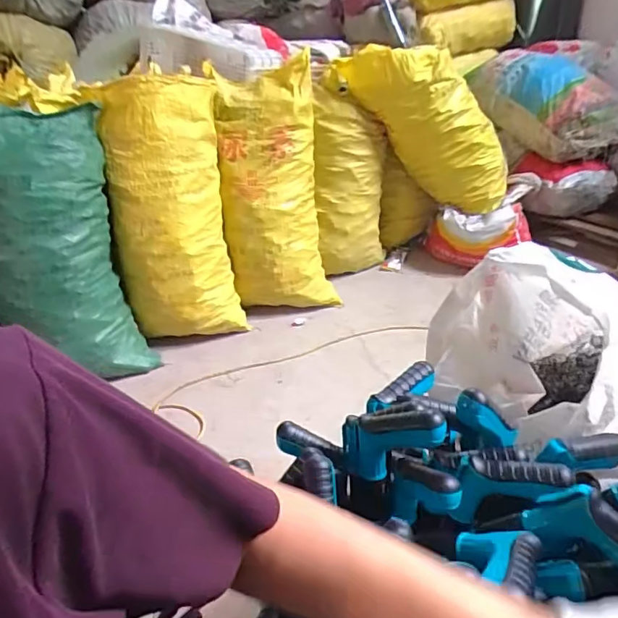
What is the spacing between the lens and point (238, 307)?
1.736 metres

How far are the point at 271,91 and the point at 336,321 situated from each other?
2.746 feet

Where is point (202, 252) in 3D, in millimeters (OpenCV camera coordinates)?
(-347, -182, 1570)

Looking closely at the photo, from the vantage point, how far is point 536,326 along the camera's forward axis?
2.590 feet

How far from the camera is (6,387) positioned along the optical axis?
17.3 centimetres

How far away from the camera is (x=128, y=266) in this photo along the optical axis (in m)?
1.619

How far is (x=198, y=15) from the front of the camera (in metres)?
2.018

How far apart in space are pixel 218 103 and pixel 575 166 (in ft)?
4.683

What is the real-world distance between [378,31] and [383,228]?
3.190 feet

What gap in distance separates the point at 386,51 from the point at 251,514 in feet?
5.539

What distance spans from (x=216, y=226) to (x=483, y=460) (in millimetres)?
1277

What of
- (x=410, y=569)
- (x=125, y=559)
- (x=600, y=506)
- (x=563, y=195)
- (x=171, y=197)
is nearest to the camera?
(x=125, y=559)

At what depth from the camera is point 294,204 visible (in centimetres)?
168.9

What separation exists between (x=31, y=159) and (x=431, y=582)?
1468mm

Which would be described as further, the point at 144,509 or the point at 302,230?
the point at 302,230

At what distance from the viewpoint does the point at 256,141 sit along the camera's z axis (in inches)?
64.17

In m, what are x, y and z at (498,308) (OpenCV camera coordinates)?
(0.335, -0.001, 0.852)

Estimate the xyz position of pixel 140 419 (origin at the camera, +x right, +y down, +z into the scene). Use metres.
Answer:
(-0.083, 0.055, 0.238)

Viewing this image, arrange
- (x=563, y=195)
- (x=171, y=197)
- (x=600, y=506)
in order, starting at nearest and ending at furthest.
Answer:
(x=600, y=506)
(x=171, y=197)
(x=563, y=195)

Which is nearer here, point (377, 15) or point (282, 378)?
point (282, 378)

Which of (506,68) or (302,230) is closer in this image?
(302,230)

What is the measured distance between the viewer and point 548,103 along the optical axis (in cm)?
206.0

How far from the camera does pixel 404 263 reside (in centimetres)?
205.0
